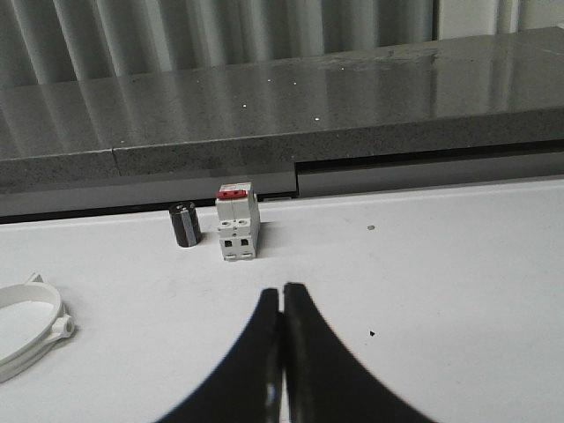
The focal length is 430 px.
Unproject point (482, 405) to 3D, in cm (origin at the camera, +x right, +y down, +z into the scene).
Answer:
(13.2, 13.3, 28.4)

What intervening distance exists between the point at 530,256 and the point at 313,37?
2.507 feet

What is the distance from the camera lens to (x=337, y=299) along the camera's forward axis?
392 millimetres

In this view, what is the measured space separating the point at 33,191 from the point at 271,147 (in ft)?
1.137

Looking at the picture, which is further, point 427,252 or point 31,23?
point 31,23

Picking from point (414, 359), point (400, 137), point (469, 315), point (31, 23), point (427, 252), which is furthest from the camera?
point (31, 23)

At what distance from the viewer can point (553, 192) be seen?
51.7cm

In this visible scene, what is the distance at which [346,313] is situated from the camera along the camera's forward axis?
37.5 centimetres

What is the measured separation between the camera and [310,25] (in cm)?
101.2

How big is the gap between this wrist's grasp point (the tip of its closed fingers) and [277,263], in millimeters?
339

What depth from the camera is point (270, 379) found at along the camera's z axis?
72mm

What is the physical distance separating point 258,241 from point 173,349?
0.167m

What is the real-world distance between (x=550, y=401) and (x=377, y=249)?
20.4cm

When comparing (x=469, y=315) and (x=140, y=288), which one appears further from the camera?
(x=140, y=288)

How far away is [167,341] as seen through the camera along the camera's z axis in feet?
1.221

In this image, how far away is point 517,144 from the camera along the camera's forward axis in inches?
21.63

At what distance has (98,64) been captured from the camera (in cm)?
110.2

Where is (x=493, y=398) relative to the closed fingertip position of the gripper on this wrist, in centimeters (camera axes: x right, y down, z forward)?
(13.8, 9.8, 17.1)

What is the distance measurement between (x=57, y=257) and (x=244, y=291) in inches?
9.82

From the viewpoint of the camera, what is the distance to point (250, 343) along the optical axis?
84 millimetres

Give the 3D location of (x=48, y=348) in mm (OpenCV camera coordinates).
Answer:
(-200, 127, 379)

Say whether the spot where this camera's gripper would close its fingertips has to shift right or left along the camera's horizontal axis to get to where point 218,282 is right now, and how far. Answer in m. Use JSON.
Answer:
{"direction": "left", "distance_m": 0.065}

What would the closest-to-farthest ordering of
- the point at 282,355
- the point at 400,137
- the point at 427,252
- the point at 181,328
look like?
the point at 282,355 → the point at 181,328 → the point at 427,252 → the point at 400,137

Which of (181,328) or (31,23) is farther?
(31,23)

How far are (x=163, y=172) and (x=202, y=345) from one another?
0.884ft

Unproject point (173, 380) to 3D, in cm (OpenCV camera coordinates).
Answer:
(-8.1, 13.7, 33.4)

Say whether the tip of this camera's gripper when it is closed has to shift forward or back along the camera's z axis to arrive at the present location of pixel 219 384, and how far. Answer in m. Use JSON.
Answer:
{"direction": "back", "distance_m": 0.046}
